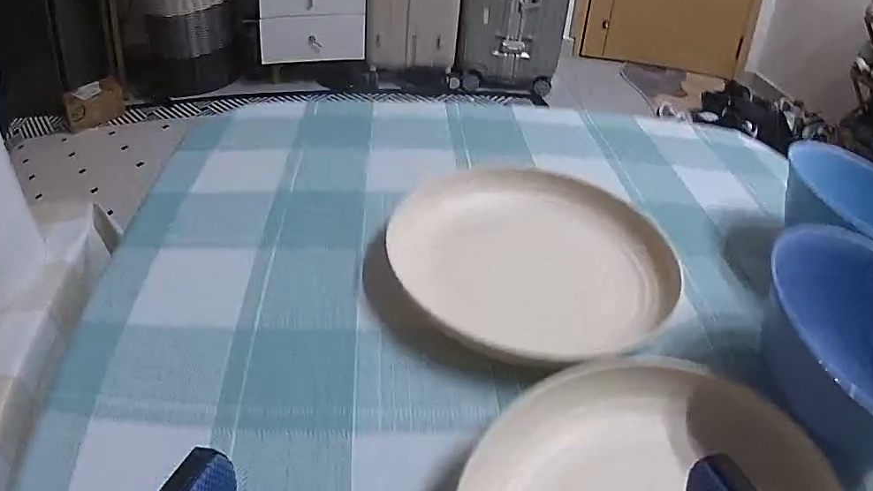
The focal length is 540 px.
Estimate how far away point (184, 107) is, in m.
1.880
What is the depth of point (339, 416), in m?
0.324
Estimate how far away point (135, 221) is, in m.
0.448
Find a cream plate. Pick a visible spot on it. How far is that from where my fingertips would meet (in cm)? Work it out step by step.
Where the fingertips would meet: pixel (459, 433), depth: about 13.1 cm
Cream plate: pixel (535, 266), depth: about 44.2 cm
Forward = object depth - fingertip depth = 44.2 - 13.1 = 31.1 cm
Right of the fingertips: about 6.2 cm
Down from the fingertips: about -5.6 cm
Distance = sqrt(forward^2 + right^2 + down^2) = sqrt(31.1^2 + 6.2^2 + (-5.6)^2) = 32.2 cm
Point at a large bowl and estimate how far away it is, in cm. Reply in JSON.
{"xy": [869, 353], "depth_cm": 35.4}
